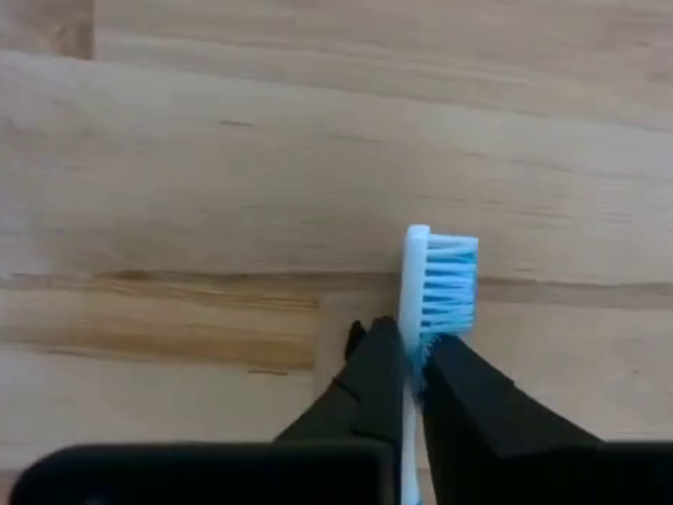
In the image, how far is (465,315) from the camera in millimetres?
98

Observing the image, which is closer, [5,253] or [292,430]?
[292,430]

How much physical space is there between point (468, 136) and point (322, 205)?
36 mm

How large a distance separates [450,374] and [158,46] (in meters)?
0.084

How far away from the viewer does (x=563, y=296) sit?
11.3 cm

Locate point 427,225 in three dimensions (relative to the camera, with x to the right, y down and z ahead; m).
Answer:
(0.021, -0.006, 0.108)

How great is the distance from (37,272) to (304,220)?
5.6 cm

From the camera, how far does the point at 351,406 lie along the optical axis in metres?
0.068

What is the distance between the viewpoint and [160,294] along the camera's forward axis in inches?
4.14

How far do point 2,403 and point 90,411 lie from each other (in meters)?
0.018

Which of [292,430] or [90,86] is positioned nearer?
[292,430]

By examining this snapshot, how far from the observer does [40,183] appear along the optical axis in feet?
0.327

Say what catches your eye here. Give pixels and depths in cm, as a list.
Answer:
- blue brush [437, 279]: 9.6 cm

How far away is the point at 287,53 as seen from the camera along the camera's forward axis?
0.327 ft

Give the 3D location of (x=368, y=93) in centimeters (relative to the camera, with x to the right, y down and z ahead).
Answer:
(0.7, -3.4, 10.2)

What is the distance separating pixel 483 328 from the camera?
11.2 centimetres

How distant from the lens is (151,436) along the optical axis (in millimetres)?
110
